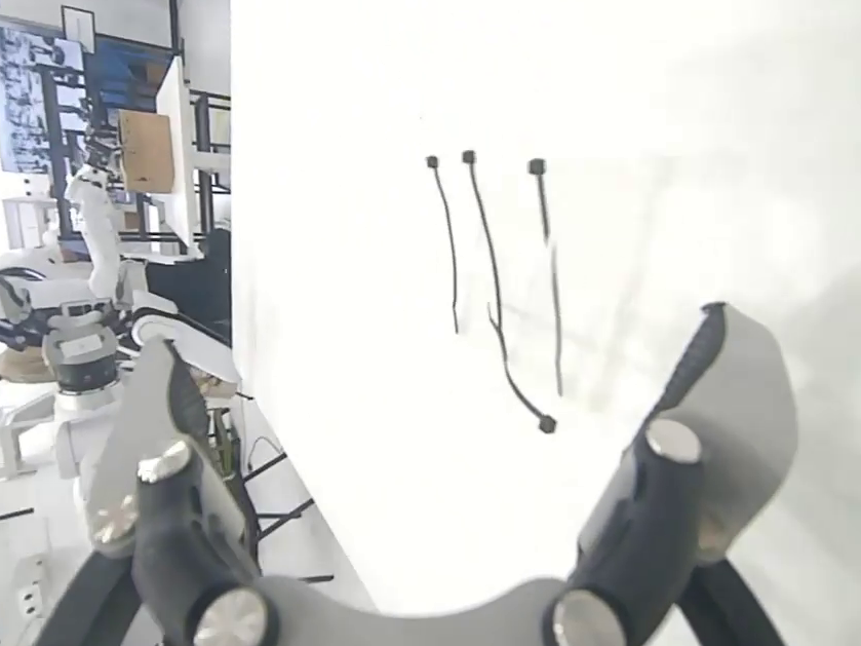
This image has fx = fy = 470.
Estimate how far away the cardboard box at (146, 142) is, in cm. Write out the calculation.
Actual size ≈ 28.0 cm
Edge pixels: (146, 112), (146, 191)
Size in the image = 191 − 112 = 79 px
Depth = focal length × actual size / size in the image = 470 × 28.0 / 79 = 166.6 cm
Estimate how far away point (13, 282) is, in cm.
148.0
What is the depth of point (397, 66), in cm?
29.3
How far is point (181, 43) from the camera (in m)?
4.662
